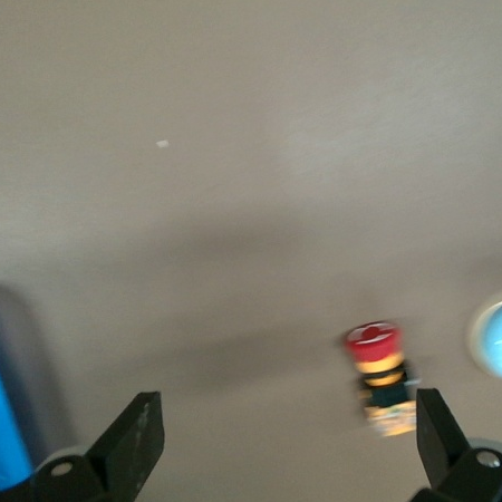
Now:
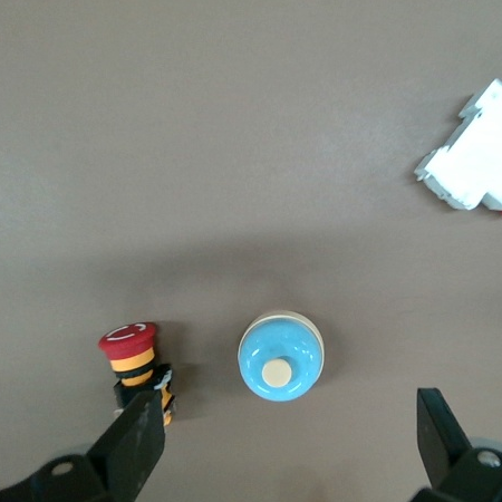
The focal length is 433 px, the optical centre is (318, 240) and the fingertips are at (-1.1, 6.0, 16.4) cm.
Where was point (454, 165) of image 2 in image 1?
out of view
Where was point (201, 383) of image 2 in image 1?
[439, 373]
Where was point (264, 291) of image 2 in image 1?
[488, 277]
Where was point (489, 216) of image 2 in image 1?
out of view
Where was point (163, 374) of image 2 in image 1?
[408, 370]
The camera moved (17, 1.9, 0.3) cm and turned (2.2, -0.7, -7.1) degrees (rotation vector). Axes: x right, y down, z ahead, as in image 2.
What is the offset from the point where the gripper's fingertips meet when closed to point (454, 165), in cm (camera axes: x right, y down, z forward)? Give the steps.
Same point in image 1: out of view, so can't triangulate
Estimated depth: about 28.2 cm
Right of the camera = (x - centre x) * depth / focal length = (454 - 318) * 28.2 / 433 = 8.9 cm
Down from the camera = (y - centre y) * depth / focal length = (165 - 240) * 28.2 / 433 = -4.9 cm
From the fingertips = (right, down, depth) - fingertips = (8.9, -4.9, 28.2) - (-1.1, 6.0, 16.4) = (10.0, -10.9, 11.8) cm
If I closed now, would that point be between the fingertips? no
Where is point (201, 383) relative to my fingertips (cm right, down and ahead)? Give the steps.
Same point in image 1: (439, 373)
Lens distortion: small
Without the rotation = (439, 373) rotated by (-2.2, 0.7, 7.1) degrees = (428, 406)
Shift in x = 428 - 201 = 227 px
Pixels from centre = 428 - 318 = 110 px
Depth = (focal length * move right - pixels from centre * move ahead) / shift = (433 * 17 - 110 * 0.3) / 227 = (7361 - 33) / 227 = 7328 / 227 = 32.3 cm
Right of the camera = (x - centre x) * depth / focal length = (201 - 318) * 32.3 / 433 = -8.7 cm
Down from the camera = (y - centre y) * depth / focal length = (383 - 240) * 32.3 / 433 = 10.7 cm
From the fingertips = (right, down, depth) - fingertips = (-8.7, 10.7, 32.3) - (-1.1, 6.0, 16.4) = (-7.6, 4.7, 15.9) cm
If I closed now, would that point be between the fingertips? no
